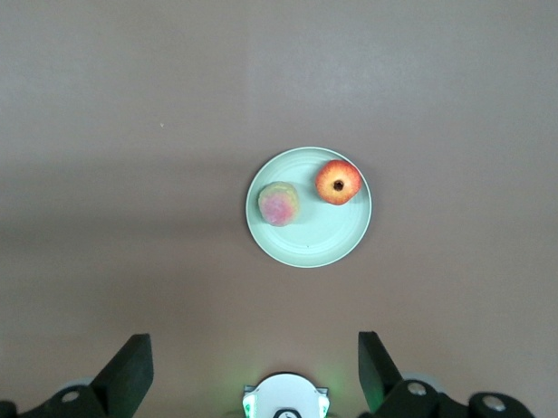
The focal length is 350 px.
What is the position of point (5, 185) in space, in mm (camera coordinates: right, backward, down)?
(-508, -644, -43)

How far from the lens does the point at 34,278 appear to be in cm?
69.6

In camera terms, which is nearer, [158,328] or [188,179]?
[188,179]

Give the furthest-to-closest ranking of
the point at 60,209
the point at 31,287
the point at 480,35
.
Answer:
1. the point at 31,287
2. the point at 60,209
3. the point at 480,35

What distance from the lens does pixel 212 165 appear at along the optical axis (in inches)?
24.98

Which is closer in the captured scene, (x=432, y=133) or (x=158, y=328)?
(x=432, y=133)

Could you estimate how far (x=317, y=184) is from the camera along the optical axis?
579mm

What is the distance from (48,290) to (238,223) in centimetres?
41.8

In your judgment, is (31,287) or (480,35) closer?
(480,35)

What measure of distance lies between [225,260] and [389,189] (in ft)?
1.115

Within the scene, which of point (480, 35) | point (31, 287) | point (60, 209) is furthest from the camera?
point (31, 287)

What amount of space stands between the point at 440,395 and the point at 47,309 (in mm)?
823

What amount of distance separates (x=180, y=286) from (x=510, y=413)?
670mm

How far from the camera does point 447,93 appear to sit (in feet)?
1.962

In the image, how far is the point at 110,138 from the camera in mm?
621

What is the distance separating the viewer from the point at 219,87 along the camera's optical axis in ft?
1.961

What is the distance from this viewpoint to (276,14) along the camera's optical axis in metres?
0.566

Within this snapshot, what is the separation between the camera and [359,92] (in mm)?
599

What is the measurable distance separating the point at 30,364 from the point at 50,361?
4.5cm

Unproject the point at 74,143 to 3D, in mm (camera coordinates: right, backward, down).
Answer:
(-365, -622, -117)

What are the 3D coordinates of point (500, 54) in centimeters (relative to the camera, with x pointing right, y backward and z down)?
(36.9, -58.1, -25.7)

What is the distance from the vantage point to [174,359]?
748 mm

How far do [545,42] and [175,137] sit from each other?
0.642 m
